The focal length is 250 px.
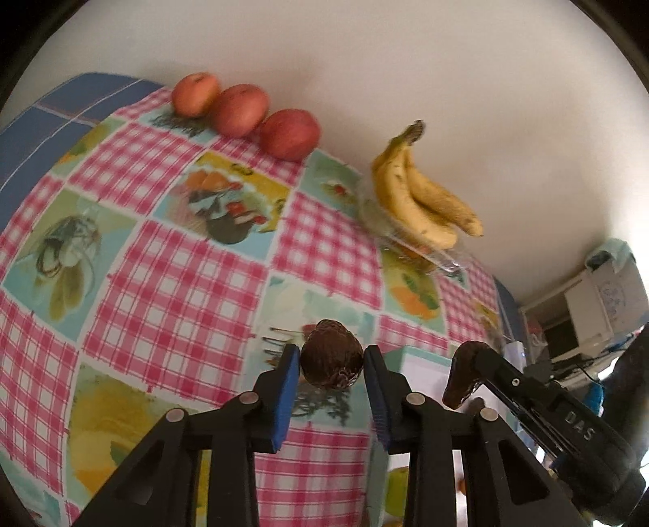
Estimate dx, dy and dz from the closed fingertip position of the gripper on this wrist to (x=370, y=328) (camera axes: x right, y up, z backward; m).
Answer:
(0.042, -0.009, -0.118)

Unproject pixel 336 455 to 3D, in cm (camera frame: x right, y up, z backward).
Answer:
(0.6, -14.3, -17.4)

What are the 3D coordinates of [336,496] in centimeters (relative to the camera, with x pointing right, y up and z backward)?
(0.7, -17.9, -15.4)

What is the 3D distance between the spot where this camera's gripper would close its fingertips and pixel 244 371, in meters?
0.080

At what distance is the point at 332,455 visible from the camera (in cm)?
17.3

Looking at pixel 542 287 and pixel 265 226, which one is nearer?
pixel 265 226

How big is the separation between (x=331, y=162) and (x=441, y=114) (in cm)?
19.8

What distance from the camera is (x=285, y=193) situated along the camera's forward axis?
271mm

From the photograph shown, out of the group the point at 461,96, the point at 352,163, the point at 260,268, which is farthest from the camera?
the point at 352,163

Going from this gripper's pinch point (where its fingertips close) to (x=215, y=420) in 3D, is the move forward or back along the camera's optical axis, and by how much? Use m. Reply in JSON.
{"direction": "back", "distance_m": 0.069}

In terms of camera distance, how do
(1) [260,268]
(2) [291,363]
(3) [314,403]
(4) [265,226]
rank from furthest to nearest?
1. (4) [265,226]
2. (1) [260,268]
3. (3) [314,403]
4. (2) [291,363]

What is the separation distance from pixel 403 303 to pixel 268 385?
0.769ft

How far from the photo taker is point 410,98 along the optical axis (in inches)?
11.01

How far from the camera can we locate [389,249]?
33.1 centimetres

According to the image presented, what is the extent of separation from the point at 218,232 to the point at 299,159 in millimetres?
173

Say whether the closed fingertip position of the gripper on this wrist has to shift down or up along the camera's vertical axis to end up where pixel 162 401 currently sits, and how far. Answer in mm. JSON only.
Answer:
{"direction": "down", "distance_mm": 45}

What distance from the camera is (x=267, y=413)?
68mm

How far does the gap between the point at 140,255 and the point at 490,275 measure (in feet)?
2.165

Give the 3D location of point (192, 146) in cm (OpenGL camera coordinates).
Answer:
(-15.9, 16.3, -22.7)

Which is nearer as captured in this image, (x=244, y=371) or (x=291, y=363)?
(x=291, y=363)

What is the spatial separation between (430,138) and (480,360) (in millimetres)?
345

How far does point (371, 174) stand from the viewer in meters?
0.291

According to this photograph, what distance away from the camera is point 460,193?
1.299ft

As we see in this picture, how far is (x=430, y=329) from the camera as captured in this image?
0.294m

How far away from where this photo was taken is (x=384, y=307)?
0.878 ft

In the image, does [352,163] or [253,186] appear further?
[352,163]

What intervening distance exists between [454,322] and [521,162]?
1.062 feet
